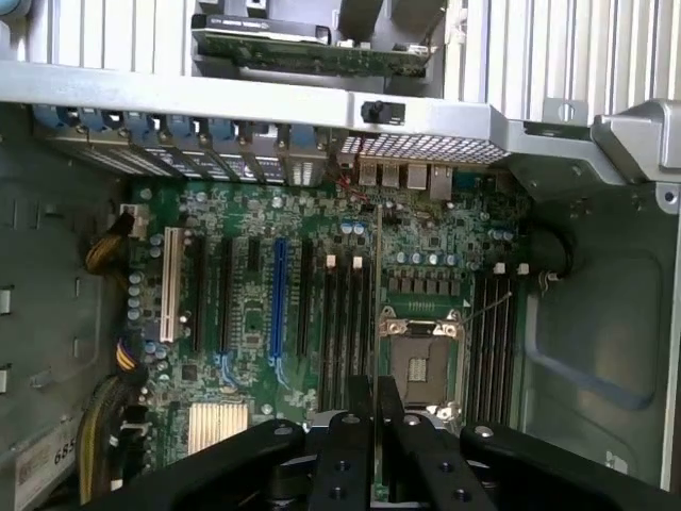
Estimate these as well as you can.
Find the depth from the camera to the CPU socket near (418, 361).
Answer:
34.3 centimeters
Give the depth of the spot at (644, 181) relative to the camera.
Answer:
20.6 centimeters
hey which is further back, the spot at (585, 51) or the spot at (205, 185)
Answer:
the spot at (585, 51)
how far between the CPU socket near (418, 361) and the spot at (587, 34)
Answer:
33.0 centimeters
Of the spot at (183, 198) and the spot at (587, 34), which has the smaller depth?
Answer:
the spot at (183, 198)
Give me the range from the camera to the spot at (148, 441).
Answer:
32.5 centimeters
